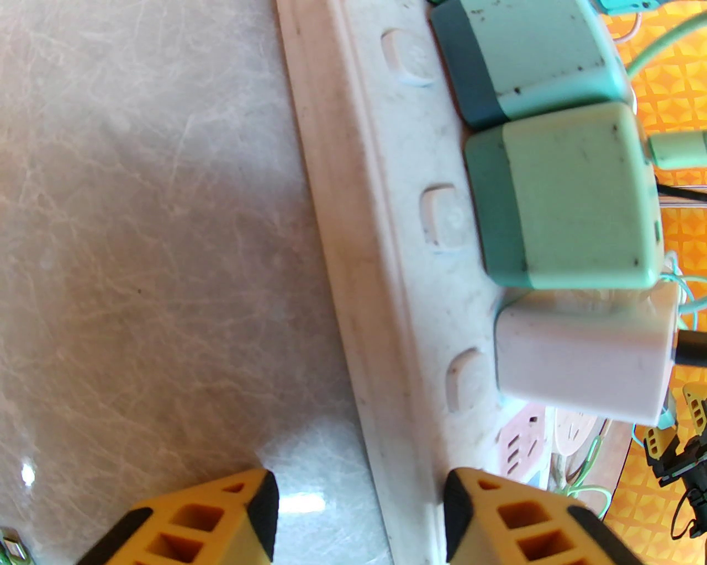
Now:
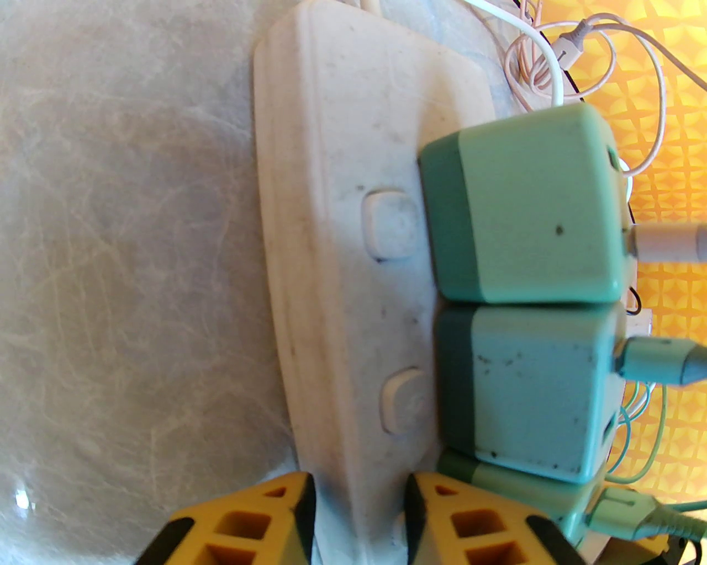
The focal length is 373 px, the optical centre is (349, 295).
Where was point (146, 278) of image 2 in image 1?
[218, 12]
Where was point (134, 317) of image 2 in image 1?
[202, 32]
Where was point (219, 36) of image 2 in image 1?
out of view
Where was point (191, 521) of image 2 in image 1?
on the gripper
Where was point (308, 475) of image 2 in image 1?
on the gripper
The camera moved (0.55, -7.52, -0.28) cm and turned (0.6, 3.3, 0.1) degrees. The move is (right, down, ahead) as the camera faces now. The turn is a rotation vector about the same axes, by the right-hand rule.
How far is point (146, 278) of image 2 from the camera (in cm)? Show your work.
Same point in image 1: (218, 12)
Lens distortion: too large to triangulate
Depth by eye ≈ 7.6 cm
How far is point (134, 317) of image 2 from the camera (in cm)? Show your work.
Same point in image 1: (202, 32)
Lens distortion: too large to triangulate
Depth by eye ≈ 7.4 cm
